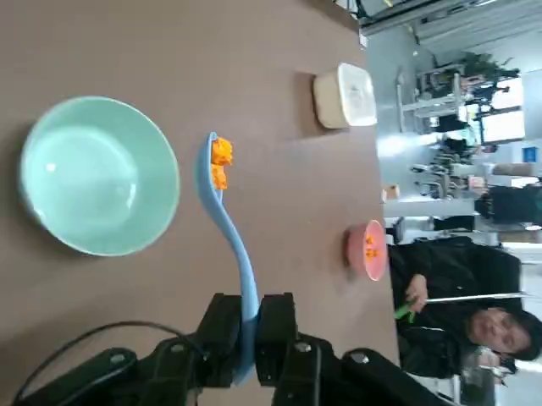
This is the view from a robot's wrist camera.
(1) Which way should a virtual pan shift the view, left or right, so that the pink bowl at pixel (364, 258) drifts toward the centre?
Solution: right
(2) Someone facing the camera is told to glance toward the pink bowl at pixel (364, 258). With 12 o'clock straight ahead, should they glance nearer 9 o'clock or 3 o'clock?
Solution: 9 o'clock
